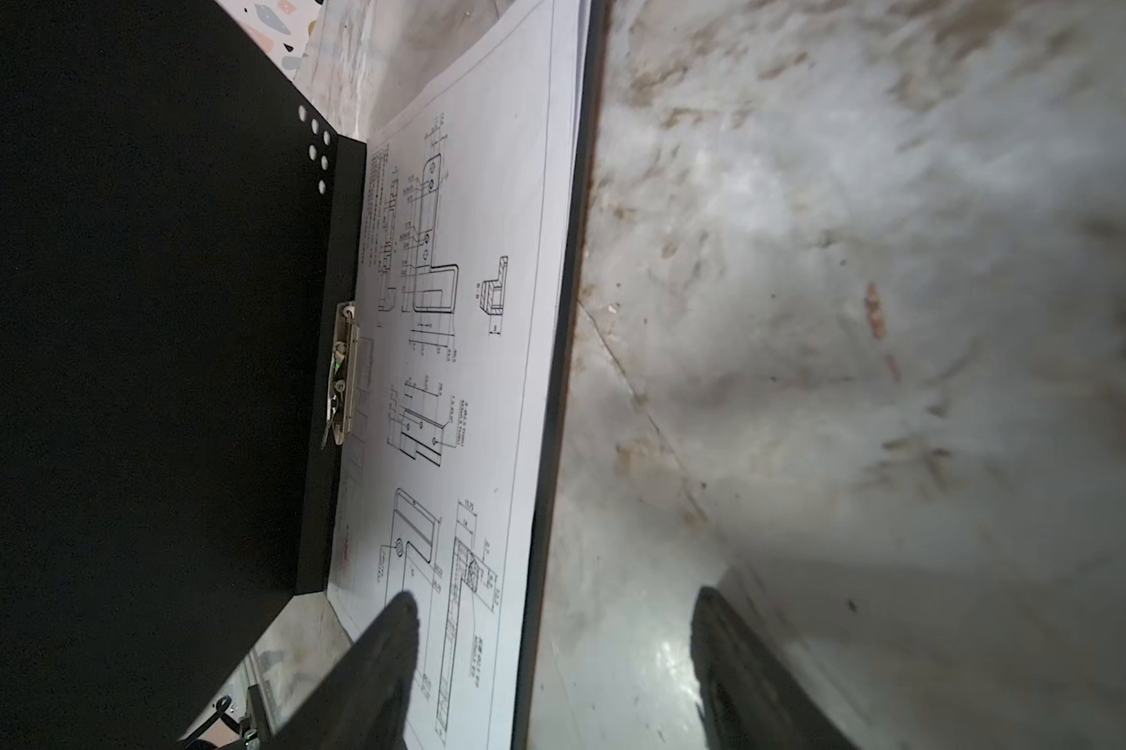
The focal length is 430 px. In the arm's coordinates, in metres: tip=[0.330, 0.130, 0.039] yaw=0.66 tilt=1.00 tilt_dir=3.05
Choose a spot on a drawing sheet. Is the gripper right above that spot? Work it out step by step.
Drawing sheet: pixel (483, 321)
Spot straight below the gripper: (628, 584)
Gap right in the picture ≈ -0.064 m
Gap up in the picture ≈ 0.077 m
Picture right, in the arm's axes = (cos(yaw), sin(yaw)) = (cos(0.66), sin(0.66)) = (0.790, 0.613)
Picture up, in the arm's axes = (-sin(yaw), cos(yaw)) = (-0.613, 0.790)
Move = gap right × picture right + gap up × picture up = -0.064 × (0.790, 0.613) + 0.077 × (-0.613, 0.790) = (-0.098, 0.022) m
Target = tip + move = (0.330, 0.130) + (-0.098, 0.022) = (0.232, 0.152) m
Length of the move = √((-0.098)² + 0.022²) = 0.100 m
Lined up (within 0.02 m)? 0.100 ≥ 0.02, so no
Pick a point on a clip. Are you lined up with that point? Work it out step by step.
Clip: pixel (345, 367)
Spot straight below the gripper: (628, 584)
Gap right in the picture ≈ -0.235 m
Gap up in the picture ≈ 0.080 m
Picture right, in the arm's axes = (cos(yaw), sin(yaw)) = (cos(0.66), sin(0.66)) = (0.790, 0.613)
Picture up, in the arm's axes = (-sin(yaw), cos(yaw)) = (-0.613, 0.790)
Move = gap right × picture right + gap up × picture up = -0.235 × (0.790, 0.613) + 0.080 × (-0.613, 0.790) = (-0.235, -0.081) m
Target = tip + move = (0.330, 0.130) + (-0.235, -0.081) = (0.095, 0.049) m
Length of the move = √((-0.235)² + (-0.081)²) = 0.249 m
Lined up (within 0.02 m)? 0.249 ≥ 0.02, so no
